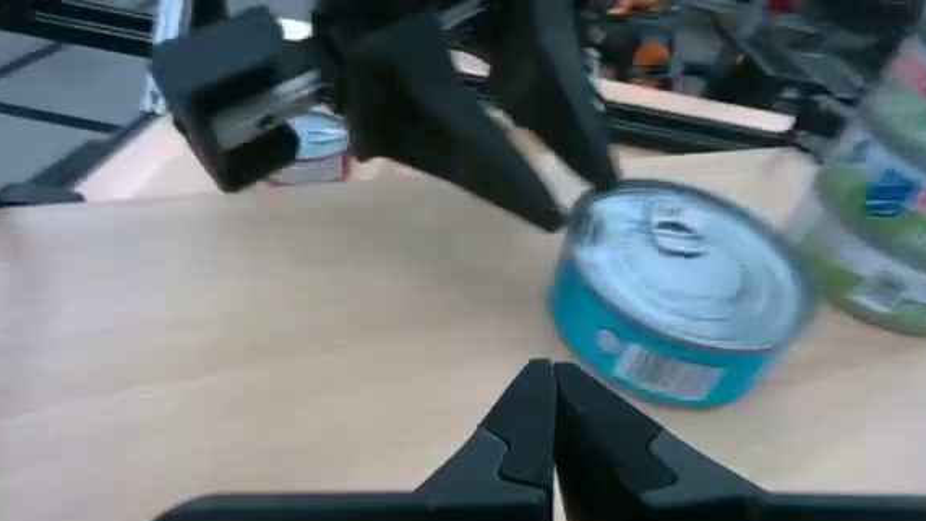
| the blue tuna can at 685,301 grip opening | 7.1 centimeters. |
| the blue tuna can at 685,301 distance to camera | 15.6 centimeters. |
